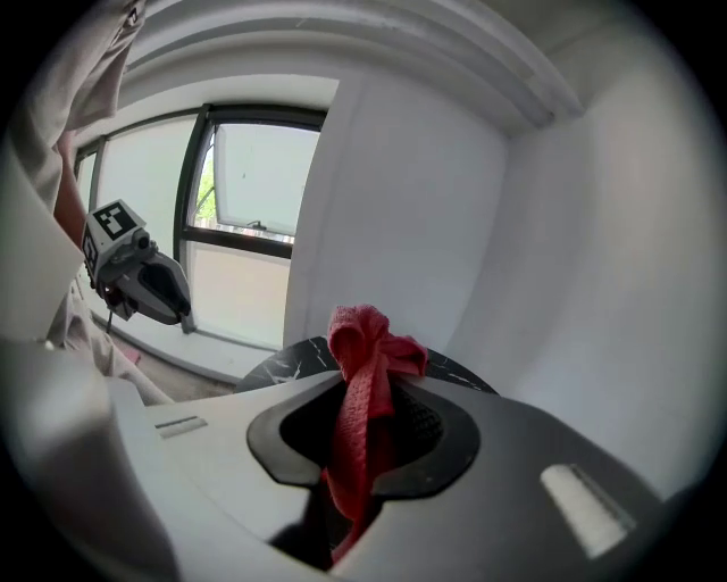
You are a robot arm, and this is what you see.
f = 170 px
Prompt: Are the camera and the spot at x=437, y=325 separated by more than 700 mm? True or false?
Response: true

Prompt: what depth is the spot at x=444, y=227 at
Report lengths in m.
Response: 0.819 m

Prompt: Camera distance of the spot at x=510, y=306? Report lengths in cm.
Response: 67.9 cm

